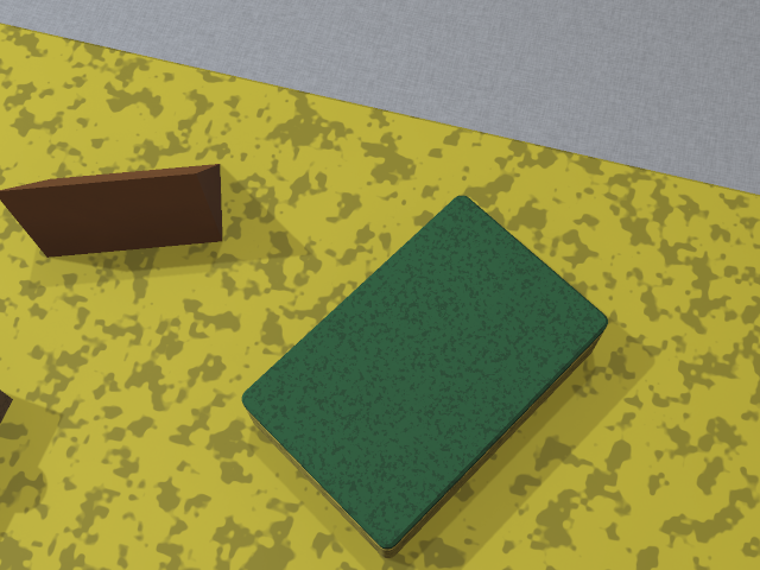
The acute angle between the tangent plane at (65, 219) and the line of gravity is 0°.
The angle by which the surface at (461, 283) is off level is 0°.
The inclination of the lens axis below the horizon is 68°.
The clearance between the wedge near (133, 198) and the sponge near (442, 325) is 2.4in.
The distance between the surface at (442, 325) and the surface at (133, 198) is 4.6in.
